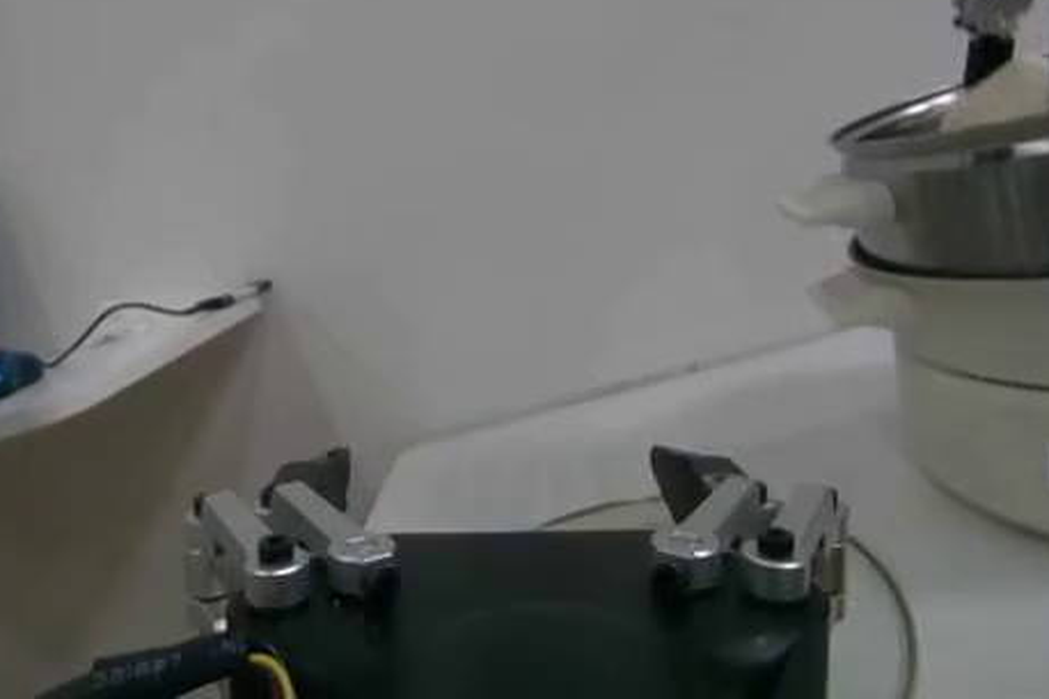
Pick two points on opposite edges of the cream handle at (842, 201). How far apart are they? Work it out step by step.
Physical size ≈ 6.0 cm
Endpoints: (787, 197), (894, 206)
Size in pixels = √((894 - 787)² + (206 - 197)²) = 107 px
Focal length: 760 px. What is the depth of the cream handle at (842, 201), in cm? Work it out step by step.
Depth = focal length · physical size / size in pixels = 760 · 6.0 / 107 = 42.6 cm
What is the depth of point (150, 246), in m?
0.827
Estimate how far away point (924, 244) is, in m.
0.382
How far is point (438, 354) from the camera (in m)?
0.811
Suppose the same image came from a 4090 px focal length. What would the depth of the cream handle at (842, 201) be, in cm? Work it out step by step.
Depth = focal length · physical size / size in pixels = 4090 · 6.0 / 107 = 229.3 cm
